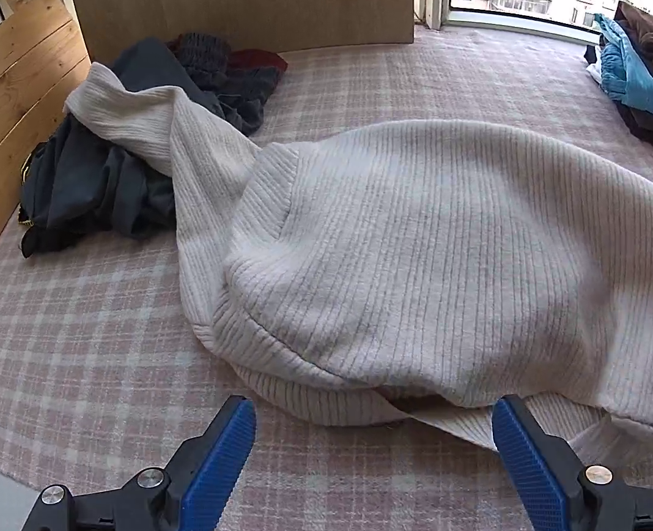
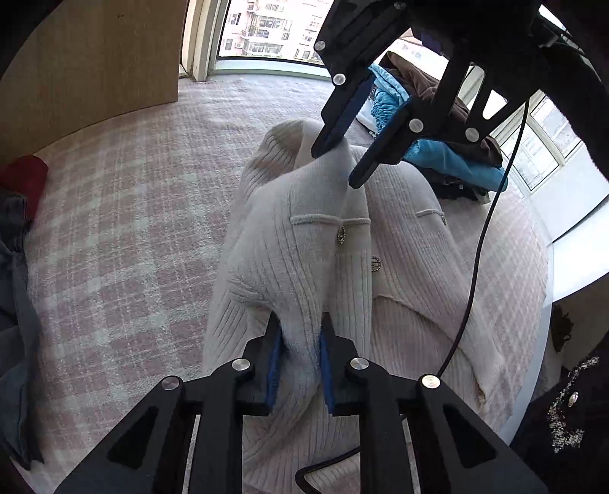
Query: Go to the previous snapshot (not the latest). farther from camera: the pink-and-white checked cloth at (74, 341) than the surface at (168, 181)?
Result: No.
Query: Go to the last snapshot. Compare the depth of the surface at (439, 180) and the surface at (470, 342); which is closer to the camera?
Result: It's the surface at (470, 342).
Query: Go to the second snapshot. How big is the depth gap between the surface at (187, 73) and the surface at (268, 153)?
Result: Close to 11.9 cm.
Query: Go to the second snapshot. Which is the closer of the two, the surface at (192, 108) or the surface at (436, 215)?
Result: The surface at (436, 215), by the look of it.
